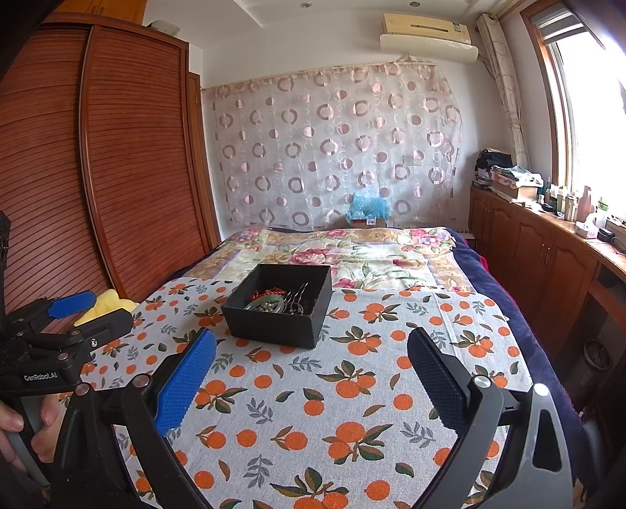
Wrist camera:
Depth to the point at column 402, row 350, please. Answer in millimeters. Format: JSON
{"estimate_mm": 278}
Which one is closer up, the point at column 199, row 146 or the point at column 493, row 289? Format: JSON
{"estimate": "point at column 493, row 289"}
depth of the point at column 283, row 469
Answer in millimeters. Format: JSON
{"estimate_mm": 158}
